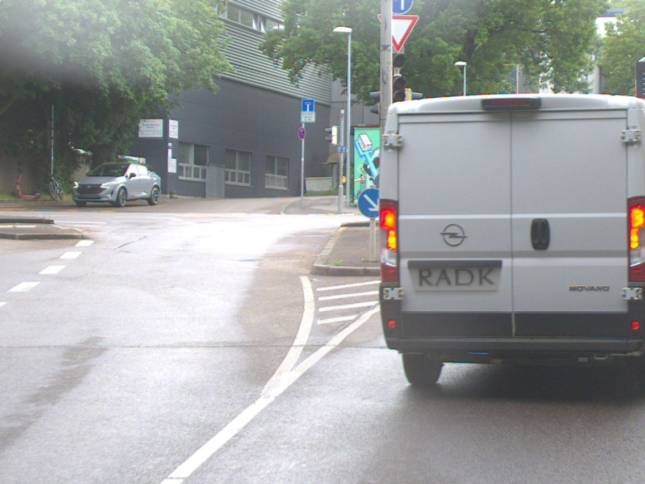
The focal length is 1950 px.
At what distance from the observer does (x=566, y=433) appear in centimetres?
1295

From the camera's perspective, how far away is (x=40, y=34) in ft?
234

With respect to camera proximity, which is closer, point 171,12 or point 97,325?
point 97,325

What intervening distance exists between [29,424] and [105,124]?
6608 centimetres

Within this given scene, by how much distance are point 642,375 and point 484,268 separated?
1513 mm

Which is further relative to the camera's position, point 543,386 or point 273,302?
point 273,302

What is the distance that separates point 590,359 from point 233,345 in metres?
5.29

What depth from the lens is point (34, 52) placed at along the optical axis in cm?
6910

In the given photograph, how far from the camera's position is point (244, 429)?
42.0ft

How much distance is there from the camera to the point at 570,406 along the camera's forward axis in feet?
45.0

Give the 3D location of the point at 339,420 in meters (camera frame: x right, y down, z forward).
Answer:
(0.12, 1.21, 13.27)

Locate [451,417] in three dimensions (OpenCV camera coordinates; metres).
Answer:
(0.89, 1.21, 13.42)

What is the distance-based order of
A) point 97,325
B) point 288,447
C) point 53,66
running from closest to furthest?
point 288,447 < point 97,325 < point 53,66

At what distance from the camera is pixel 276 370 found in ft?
52.5

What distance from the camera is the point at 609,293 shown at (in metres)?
13.4

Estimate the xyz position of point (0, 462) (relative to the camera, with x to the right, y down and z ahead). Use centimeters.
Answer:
(-185, 125, 1126)

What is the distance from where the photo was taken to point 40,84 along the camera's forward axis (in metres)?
71.0

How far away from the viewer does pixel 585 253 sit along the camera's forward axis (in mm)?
13491

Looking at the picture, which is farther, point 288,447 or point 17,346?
point 17,346

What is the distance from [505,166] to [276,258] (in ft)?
53.3

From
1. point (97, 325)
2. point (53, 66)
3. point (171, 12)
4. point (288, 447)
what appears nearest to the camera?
point (288, 447)

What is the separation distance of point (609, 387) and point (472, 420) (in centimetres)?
97

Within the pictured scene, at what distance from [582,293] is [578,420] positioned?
0.88 metres
